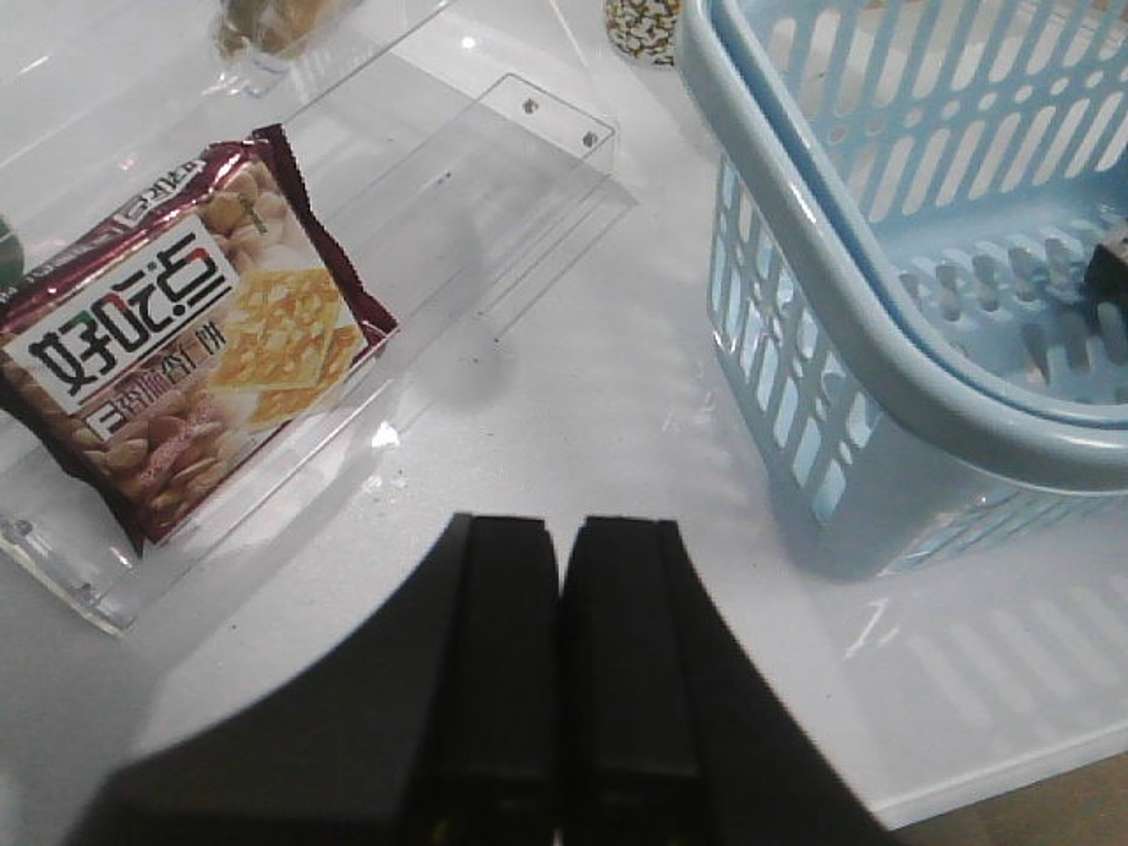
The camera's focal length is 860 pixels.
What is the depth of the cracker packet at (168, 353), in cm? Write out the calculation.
True size ≈ 13.7 cm
Opposite edges: (43, 440), (334, 240)
Size in the image = √((334 - 43)² + (440 - 240)²) = 353 px
Depth = focal length × true size / size in the image = 860 × 13.7 / 353 = 33.4 cm
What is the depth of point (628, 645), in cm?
8.7
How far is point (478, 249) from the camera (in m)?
0.477
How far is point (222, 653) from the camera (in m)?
0.358
